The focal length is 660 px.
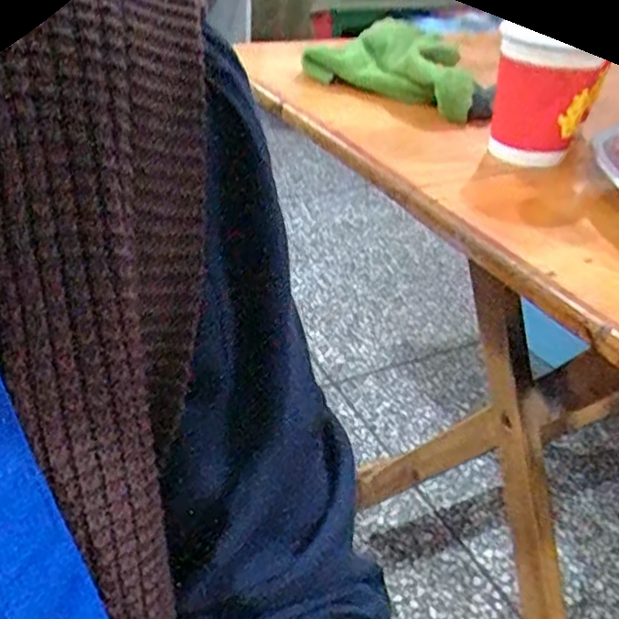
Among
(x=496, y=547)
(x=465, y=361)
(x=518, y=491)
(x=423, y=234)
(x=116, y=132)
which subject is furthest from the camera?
(x=423, y=234)

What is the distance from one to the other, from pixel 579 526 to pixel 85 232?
1155 mm

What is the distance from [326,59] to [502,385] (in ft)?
1.175

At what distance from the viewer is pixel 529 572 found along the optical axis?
2.062 ft

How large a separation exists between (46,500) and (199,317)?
0.063m

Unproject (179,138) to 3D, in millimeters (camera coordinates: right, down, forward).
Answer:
(-36, -47, 180)

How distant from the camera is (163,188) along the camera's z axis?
0.177 metres

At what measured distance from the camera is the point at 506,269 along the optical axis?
356mm

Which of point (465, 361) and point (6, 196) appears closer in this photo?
point (6, 196)

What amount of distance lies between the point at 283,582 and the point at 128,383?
0.121 meters

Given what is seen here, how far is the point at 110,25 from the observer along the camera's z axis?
171 mm

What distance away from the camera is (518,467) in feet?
2.040

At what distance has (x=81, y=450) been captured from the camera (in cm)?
16.2

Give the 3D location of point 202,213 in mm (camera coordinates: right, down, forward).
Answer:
(-30, -27, 186)

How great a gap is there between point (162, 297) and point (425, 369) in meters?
1.316

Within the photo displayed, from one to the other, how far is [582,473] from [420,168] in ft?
3.189

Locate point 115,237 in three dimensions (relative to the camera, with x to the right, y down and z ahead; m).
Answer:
(-0.049, -0.018, 0.166)

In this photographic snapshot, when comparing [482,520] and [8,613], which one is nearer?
[8,613]

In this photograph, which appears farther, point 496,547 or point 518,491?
point 496,547

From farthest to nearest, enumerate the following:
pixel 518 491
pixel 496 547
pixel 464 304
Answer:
pixel 464 304 > pixel 496 547 > pixel 518 491

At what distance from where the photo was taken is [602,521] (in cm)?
114.1

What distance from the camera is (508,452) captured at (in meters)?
0.627

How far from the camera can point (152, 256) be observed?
176mm
